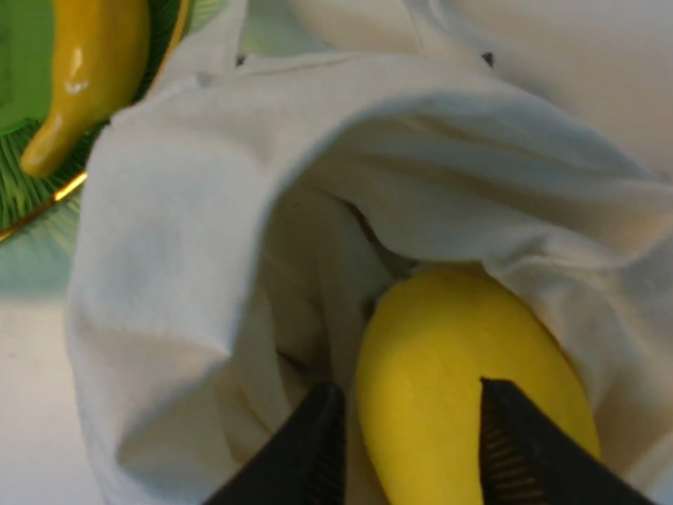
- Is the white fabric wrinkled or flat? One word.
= Wrinkled
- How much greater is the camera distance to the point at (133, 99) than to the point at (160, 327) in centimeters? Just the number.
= 6.7
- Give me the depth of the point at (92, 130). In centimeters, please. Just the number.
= 23.2
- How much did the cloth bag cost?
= I can't tell the cloth bag's price from the photo.
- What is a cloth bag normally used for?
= Carrying or storing things
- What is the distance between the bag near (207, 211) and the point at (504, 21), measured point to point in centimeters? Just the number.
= 16.4
